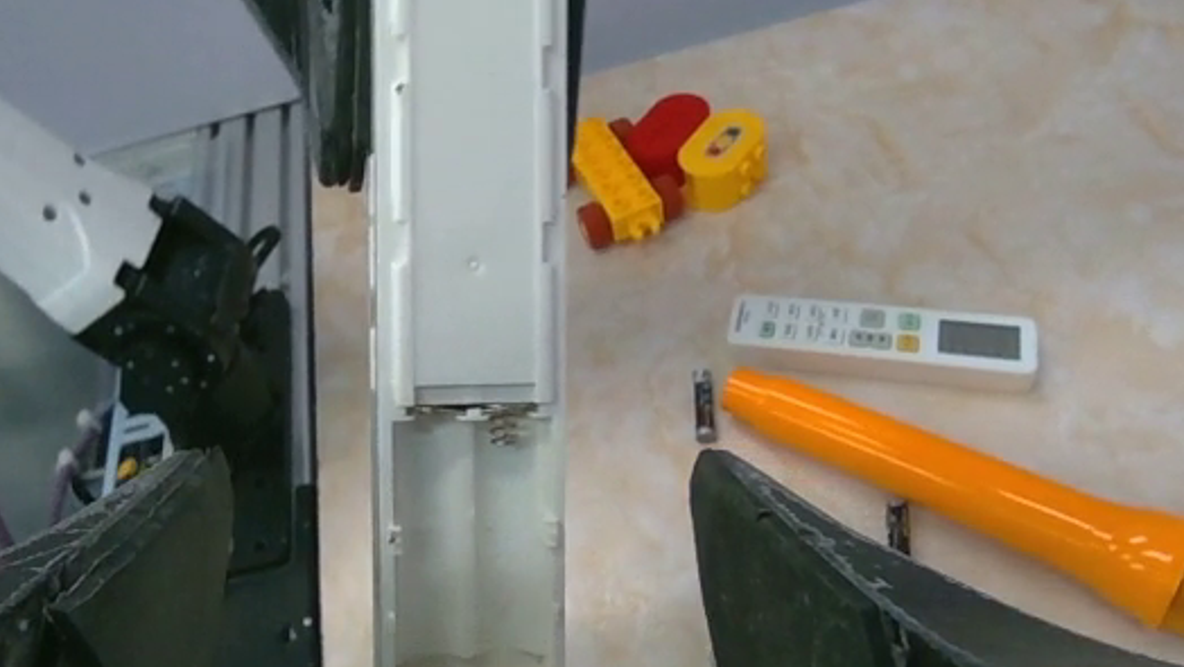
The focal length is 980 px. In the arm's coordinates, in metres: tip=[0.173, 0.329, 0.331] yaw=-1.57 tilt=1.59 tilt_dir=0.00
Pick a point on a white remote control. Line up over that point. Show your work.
White remote control: pixel (466, 245)
Spot straight below the gripper: (453, 475)
Error right in the picture ≈ 0.007 m
Error up in the picture ≈ 0.022 m
Picture right, in the arm's axes = (cos(yaw), sin(yaw)) = (cos(-1.57), sin(-1.57)) = (0.001, -1.000)
Picture up, in the arm's axes = (-sin(yaw), cos(yaw)) = (1.000, 0.001)
Move = error right * picture right + error up * picture up = 0.007 * (0.001, -1.000) + 0.022 * (1.000, 0.001) = (0.022, -0.007) m
Target = tip + move = (0.173, 0.329) + (0.022, -0.007) = (0.195, 0.322) m
Distance to move = sqrt(0.022^2 + (-0.007)^2) = 0.023 m
Lined up already (within 0.02 m)? 0.023 >= 0.02, so no
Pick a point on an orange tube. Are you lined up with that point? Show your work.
Orange tube: pixel (993, 496)
Spot straight below the gripper: (453, 475)
Error right in the picture ≈ 0.177 m
Error up in the picture ≈ 0.144 m, ignoring height (the point only appears below the landing spot because of the viewpoint)
Picture right, in the arm's axes = (cos(yaw), sin(yaw)) = (cos(-1.57), sin(-1.57)) = (0.001, -1.000)
Picture up, in the arm's axes = (-sin(yaw), cos(yaw)) = (1.000, 0.001)
Move = error right * picture right + error up * picture up = 0.177 * (0.001, -1.000) + 0.144 * (1.000, 0.001) = (0.144, -0.177) m
Target = tip + move = (0.173, 0.329) + (0.144, -0.177) = (0.317, 0.152) m
Distance to move = sqrt(0.144^2 + (-0.177)^2) = 0.228 m
Lined up (within 0.02 m)? 0.228 >= 0.02, so no
